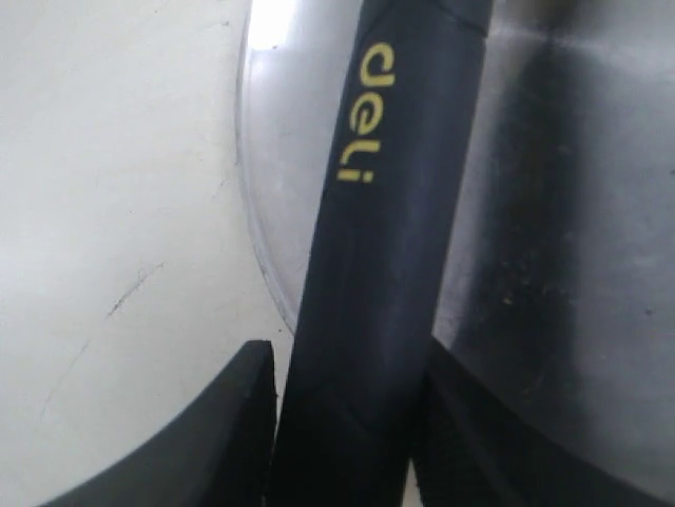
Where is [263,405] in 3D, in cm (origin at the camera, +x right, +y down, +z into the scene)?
(-1.4, 3.4, 10.4)

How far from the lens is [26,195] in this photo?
1.221ft

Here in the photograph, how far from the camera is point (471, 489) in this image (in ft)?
0.242

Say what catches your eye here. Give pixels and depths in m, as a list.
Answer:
- hammer (371,264): 0.091 m

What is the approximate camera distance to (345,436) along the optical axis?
9.2 centimetres

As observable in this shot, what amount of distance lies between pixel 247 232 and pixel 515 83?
0.112 meters

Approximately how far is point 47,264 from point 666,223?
1.135ft

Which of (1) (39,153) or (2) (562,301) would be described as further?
(1) (39,153)

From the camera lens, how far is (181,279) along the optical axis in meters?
0.227

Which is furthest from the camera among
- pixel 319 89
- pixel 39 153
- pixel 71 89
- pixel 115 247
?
pixel 39 153

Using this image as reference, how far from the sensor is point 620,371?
3.98 inches

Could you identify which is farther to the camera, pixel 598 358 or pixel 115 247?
pixel 115 247

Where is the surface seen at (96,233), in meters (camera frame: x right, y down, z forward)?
(-0.132, 0.000, 0.289)

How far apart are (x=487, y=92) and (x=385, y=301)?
0.209 ft

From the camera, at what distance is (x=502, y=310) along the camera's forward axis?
0.392 ft

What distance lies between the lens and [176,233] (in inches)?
9.11

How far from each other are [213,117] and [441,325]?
0.135 m

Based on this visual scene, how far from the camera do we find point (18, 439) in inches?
14.43
